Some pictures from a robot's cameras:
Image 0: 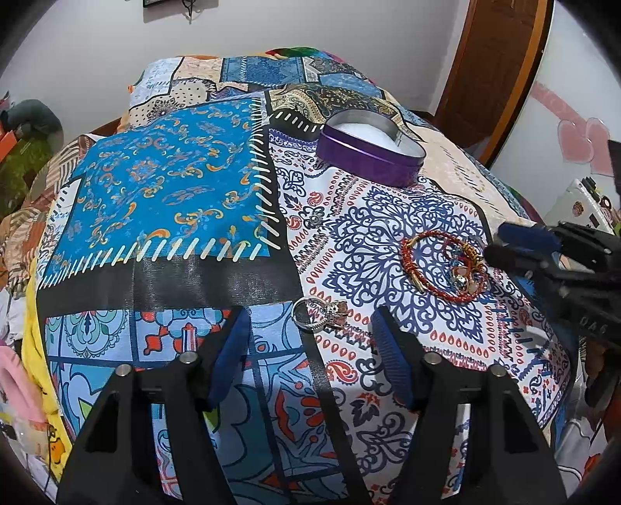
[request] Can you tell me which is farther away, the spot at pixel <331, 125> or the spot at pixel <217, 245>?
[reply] spot at pixel <331, 125>
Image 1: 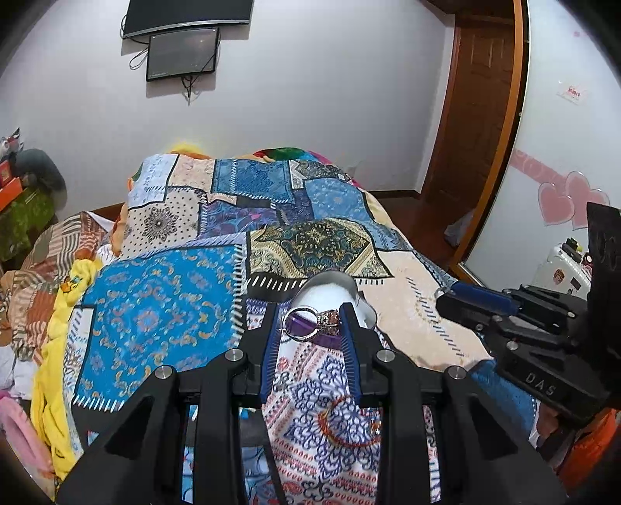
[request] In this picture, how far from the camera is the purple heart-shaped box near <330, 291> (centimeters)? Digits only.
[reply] 29.7
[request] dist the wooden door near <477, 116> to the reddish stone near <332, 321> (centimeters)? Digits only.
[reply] 212.6
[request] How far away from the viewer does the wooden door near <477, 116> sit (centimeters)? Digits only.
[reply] 135.4
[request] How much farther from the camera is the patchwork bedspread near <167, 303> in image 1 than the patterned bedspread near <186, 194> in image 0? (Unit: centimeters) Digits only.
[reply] 10.8
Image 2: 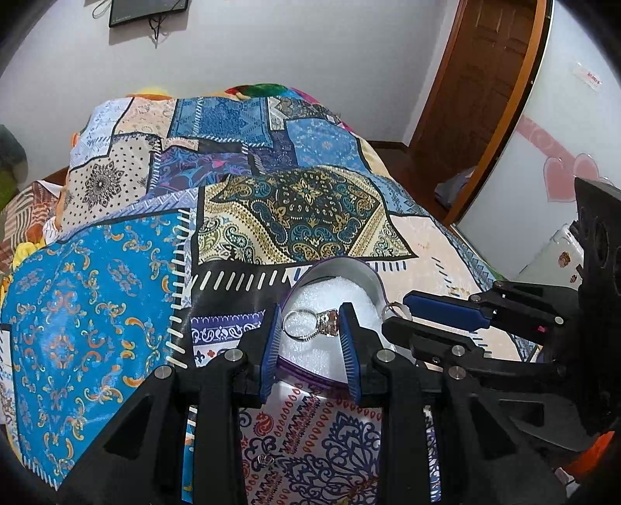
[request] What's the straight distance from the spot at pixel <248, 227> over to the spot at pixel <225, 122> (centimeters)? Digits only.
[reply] 48.8
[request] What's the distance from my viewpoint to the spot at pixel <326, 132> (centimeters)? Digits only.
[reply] 58.8
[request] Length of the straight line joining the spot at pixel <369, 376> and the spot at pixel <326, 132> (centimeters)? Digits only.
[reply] 63.0
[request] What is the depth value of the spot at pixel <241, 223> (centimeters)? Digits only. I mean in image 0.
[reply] 14.6
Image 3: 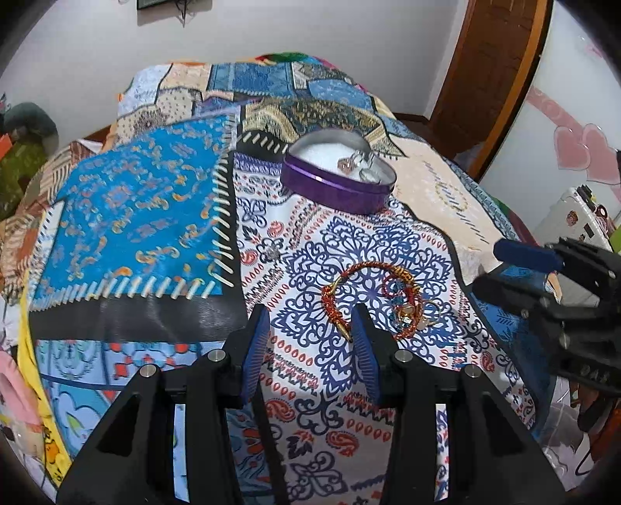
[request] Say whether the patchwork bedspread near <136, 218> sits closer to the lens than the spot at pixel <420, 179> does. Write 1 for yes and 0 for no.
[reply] 1
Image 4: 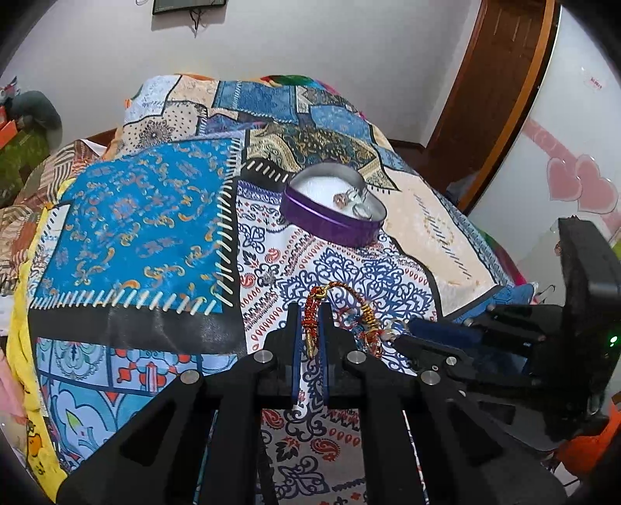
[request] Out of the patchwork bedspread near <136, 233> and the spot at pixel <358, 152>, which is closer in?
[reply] patchwork bedspread near <136, 233>
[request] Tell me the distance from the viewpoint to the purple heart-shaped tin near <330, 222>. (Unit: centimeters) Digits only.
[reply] 21.0
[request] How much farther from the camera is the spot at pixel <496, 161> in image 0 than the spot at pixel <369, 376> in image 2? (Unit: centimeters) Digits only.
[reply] 87.0
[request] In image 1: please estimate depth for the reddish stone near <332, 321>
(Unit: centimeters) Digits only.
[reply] 14.8
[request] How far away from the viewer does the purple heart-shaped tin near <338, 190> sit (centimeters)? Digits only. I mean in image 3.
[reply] 18.9
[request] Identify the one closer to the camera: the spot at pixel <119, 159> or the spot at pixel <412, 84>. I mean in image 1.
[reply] spot at pixel <119, 159>
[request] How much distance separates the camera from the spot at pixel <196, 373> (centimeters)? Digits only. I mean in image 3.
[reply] 6.6
